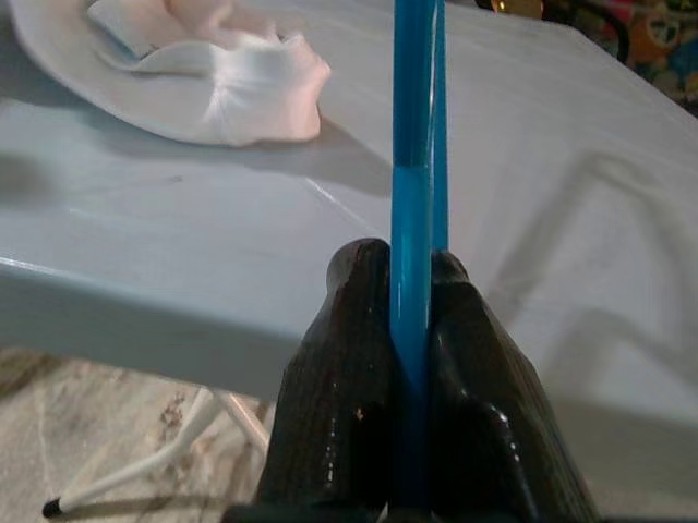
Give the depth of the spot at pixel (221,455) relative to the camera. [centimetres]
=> 82.6 cm.
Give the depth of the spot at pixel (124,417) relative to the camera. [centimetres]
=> 85.2 cm.
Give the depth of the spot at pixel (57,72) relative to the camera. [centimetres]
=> 18.1 cm.
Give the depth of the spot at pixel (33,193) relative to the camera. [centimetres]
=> 16.0 cm.
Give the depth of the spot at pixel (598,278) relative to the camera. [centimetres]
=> 19.0 cm.
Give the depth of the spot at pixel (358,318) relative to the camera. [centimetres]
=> 6.6 cm.
